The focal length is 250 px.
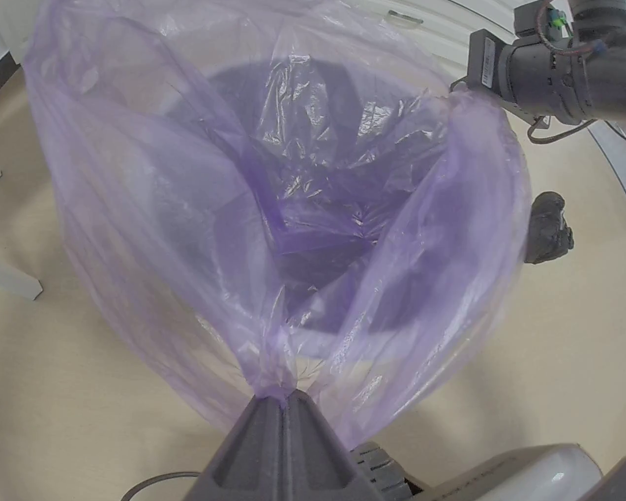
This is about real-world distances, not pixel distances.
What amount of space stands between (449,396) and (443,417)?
33 mm

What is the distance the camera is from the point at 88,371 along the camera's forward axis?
0.765 ft

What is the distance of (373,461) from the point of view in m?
0.196

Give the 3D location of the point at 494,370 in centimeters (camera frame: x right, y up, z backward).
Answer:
(31.5, -19.8, -36.1)

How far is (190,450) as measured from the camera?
0.754 ft

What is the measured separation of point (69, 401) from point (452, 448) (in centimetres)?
54.8

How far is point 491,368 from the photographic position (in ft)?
1.185

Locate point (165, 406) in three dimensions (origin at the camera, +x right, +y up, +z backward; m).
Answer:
(-0.176, -0.192, -0.246)

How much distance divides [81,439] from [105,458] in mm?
43

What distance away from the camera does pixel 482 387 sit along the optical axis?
0.345m

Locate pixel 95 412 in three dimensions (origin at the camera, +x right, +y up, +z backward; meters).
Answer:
(-0.271, -0.207, -0.214)

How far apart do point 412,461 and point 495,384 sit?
0.195 m

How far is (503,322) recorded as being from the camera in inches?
15.94

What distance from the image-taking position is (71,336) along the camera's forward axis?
0.245 m

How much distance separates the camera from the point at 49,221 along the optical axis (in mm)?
298

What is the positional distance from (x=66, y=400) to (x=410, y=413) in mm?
475

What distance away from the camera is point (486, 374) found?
0.355m
